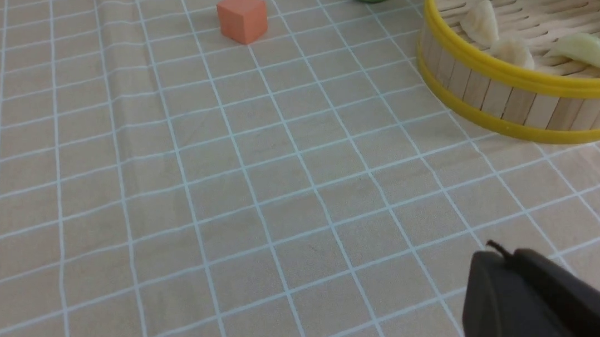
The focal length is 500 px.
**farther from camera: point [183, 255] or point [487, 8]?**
point [487, 8]

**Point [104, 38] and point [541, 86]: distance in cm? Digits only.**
41.9

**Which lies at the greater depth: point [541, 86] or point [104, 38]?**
point [104, 38]

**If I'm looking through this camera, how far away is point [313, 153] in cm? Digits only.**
42.0

